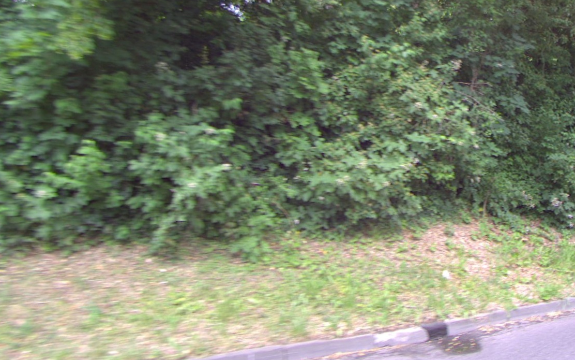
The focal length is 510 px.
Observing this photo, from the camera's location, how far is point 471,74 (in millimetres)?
8977

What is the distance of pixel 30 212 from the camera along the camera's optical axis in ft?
17.6

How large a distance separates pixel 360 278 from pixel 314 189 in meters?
1.39

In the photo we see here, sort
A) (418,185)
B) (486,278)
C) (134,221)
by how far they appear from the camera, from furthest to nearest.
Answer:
1. (418,185)
2. (486,278)
3. (134,221)

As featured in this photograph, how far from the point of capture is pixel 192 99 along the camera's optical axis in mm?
6248

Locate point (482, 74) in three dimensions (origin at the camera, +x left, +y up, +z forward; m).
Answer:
(-3.53, 1.84, 8.99)

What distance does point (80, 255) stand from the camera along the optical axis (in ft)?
18.5

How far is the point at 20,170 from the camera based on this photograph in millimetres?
5755

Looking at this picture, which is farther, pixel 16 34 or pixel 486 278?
pixel 486 278

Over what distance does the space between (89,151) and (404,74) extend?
4.83 meters

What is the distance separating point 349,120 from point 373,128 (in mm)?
430

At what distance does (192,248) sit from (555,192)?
701 cm

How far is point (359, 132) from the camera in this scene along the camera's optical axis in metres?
7.58

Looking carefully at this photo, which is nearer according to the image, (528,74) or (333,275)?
(333,275)

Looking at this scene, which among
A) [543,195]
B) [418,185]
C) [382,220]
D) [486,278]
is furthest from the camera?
[543,195]

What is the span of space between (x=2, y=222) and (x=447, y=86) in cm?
626

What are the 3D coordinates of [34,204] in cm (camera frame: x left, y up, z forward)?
(250, -24, 534)

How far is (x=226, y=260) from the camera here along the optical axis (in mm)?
6029

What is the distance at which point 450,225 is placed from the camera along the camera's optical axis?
8435mm

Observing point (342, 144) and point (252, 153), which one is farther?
point (342, 144)

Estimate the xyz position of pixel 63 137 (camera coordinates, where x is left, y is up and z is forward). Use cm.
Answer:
(229, 42, 550)

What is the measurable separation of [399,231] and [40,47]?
5.28 metres

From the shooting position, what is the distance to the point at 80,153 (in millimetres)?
5090
